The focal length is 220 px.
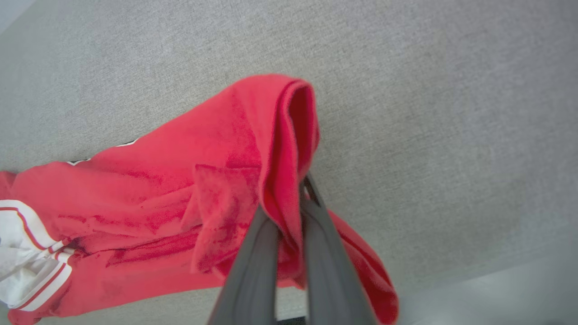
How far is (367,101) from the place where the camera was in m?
0.16

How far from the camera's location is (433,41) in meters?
0.15

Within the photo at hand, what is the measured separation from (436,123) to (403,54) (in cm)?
5.5

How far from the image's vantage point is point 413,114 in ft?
0.51

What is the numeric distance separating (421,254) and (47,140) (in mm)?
385

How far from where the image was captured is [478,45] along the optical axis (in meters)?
0.15

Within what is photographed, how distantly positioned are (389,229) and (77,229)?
10.78 inches

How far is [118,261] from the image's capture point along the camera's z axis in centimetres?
19.4

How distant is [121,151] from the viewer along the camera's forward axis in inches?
7.64

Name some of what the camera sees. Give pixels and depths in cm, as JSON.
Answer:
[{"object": "red garment", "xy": [180, 190], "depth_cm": 17.2}]

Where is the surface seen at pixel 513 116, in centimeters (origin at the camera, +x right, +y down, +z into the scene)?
(15.1, -2.9, 14.1)

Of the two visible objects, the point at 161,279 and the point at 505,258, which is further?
the point at 161,279

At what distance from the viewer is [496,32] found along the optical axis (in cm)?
14.4

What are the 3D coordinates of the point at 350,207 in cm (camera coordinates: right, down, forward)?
(4.6, 3.5, 16.3)

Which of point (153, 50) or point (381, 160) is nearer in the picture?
point (381, 160)

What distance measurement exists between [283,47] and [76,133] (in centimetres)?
23.1

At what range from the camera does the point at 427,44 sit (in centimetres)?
15.4
